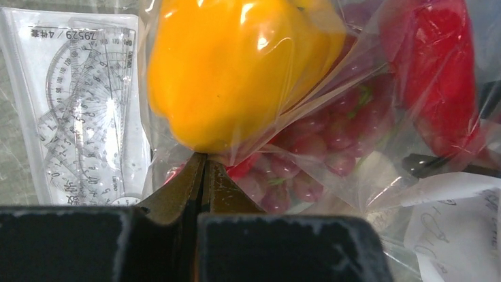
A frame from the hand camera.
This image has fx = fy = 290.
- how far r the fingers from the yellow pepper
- 69 millimeters
